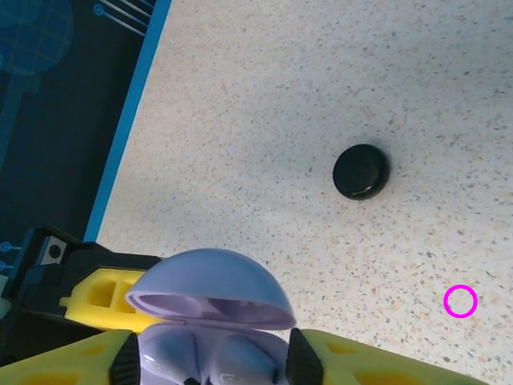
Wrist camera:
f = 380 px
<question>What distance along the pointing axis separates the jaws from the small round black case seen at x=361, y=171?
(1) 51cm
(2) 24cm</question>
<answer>2</answer>
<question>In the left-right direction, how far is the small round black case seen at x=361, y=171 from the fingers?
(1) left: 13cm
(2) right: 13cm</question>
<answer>2</answer>
